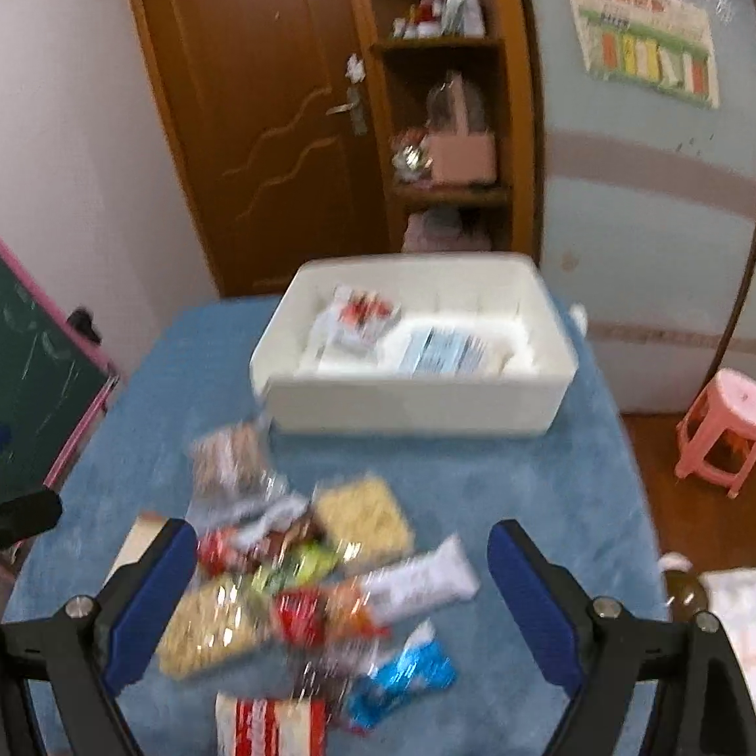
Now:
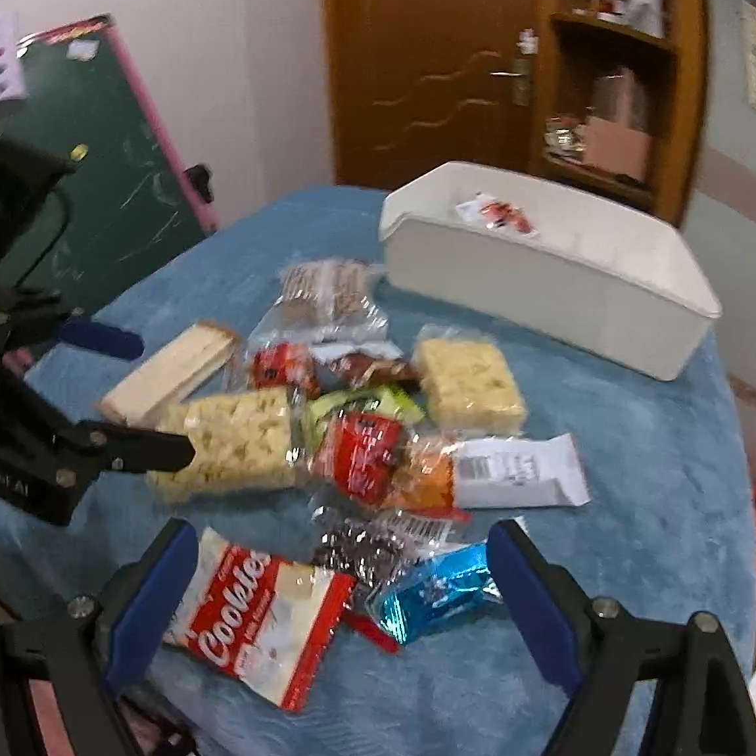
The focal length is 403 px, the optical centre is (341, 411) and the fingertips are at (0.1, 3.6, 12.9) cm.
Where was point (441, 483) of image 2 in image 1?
[359, 623]
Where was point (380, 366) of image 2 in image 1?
[291, 536]
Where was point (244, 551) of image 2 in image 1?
[248, 703]
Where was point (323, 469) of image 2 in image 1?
[277, 635]
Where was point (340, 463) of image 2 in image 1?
[286, 629]
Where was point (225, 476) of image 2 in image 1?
[213, 657]
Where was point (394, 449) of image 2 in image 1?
[319, 609]
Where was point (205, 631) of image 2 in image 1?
out of view
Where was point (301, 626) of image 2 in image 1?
[302, 738]
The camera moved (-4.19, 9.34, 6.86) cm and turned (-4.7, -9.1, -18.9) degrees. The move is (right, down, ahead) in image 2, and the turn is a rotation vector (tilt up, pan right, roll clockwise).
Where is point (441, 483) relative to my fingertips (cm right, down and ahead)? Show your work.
In image 1: (359, 623)
Lens distortion: too large to triangulate
Estimated depth ~ 19.6 cm
Right of the camera ~ 5.0 cm
Down from the camera ~ 3.6 cm
From the fingertips = (right, down, depth) - fingertips = (5.0, 3.6, 19.6) - (0.1, 3.6, 12.9) = (4.9, 0.0, 6.7) cm
Between the fingers? no
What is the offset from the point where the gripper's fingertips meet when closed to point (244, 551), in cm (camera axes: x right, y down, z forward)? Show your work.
In image 1: (248, 703)
Lens distortion: too large to triangulate
Estimated depth ~ 18.2 cm
Right of the camera ~ -4.7 cm
Down from the camera ~ 6.7 cm
From the fingertips = (right, down, depth) - fingertips = (-4.7, 6.7, 18.2) - (0.1, 3.6, 12.9) = (-4.8, 3.1, 5.3) cm
Between the fingers? no
